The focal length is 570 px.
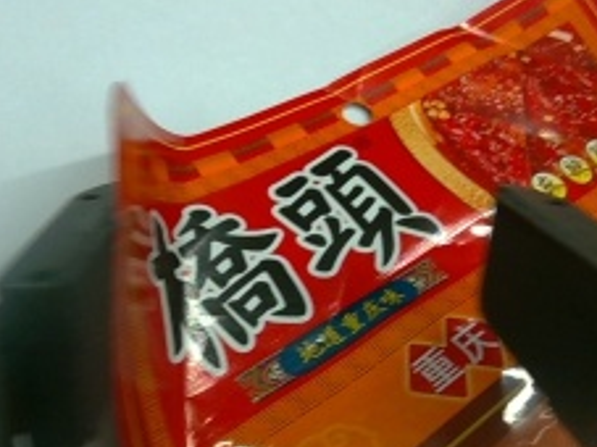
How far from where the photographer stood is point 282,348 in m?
0.106

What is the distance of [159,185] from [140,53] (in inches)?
1.60

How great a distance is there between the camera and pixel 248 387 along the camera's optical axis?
3.96 inches

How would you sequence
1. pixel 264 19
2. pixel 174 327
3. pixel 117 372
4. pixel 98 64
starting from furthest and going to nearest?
pixel 264 19 > pixel 98 64 > pixel 174 327 > pixel 117 372

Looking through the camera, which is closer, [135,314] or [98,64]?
[135,314]

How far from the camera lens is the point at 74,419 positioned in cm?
7.3

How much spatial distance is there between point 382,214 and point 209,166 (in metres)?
0.040

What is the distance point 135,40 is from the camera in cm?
14.4

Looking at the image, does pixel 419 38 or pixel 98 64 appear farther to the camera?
pixel 419 38

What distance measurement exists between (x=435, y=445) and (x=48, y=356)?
66 millimetres

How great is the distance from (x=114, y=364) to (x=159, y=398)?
1.1cm

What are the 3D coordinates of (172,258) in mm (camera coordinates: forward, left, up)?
(112, 25, -7)

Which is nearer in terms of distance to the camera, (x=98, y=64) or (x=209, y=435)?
(x=209, y=435)

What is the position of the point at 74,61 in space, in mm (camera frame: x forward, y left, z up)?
(135, 53, 38)

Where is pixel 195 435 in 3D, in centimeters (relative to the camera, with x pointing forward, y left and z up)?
(9.4, 1.7, -3.6)

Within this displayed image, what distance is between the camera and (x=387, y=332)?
110mm

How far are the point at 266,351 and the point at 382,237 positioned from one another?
0.036 meters

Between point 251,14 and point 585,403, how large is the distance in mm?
127

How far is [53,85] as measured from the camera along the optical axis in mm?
130

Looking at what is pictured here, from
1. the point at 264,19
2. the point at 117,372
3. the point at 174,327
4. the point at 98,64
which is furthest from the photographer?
the point at 264,19

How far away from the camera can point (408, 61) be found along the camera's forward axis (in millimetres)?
159

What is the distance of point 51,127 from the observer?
0.404 feet

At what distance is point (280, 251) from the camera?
117 mm
